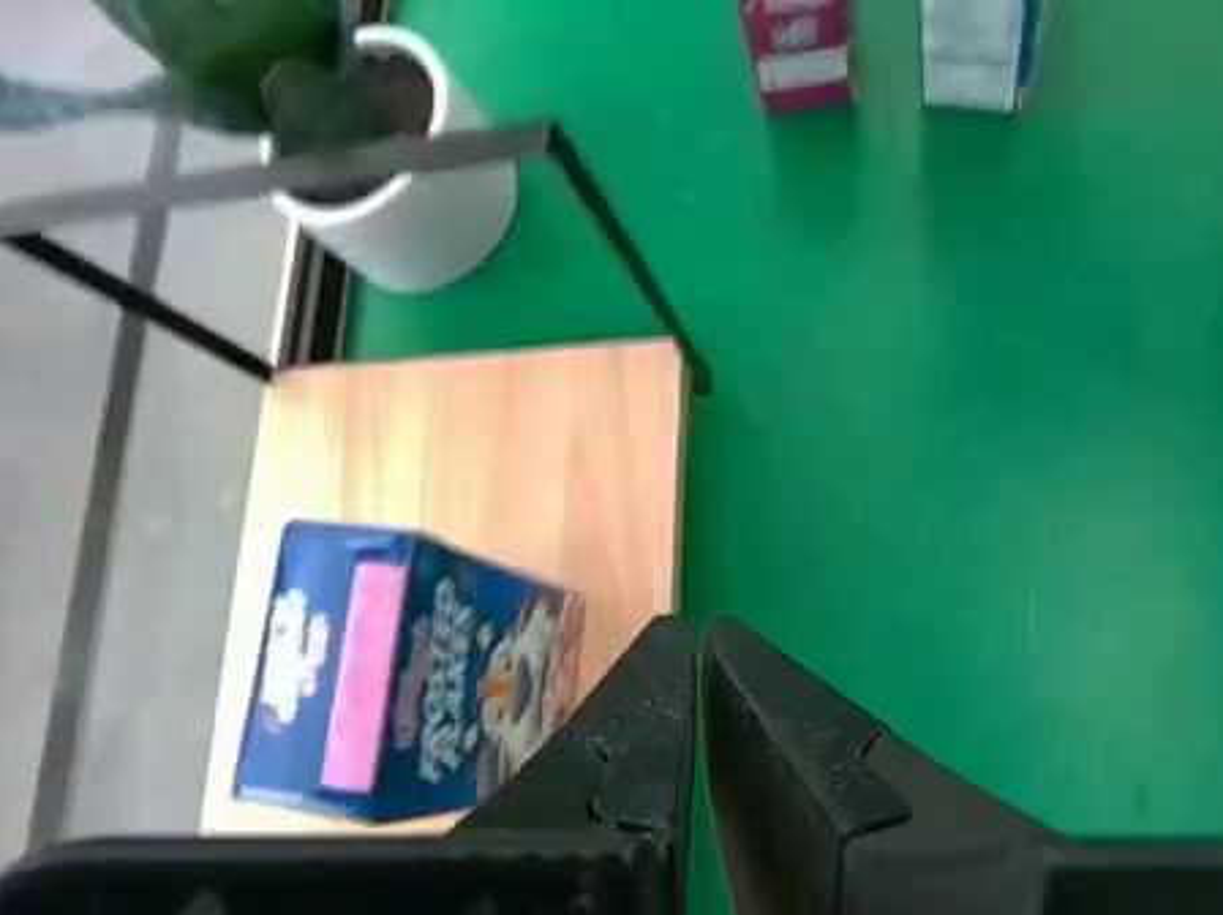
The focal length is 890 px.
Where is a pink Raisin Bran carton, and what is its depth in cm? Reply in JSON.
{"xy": [799, 91], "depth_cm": 38.3}
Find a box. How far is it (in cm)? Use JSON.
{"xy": [418, 668], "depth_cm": 22.5}
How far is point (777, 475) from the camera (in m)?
0.363
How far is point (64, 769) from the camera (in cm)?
148.6
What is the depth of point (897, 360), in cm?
35.8
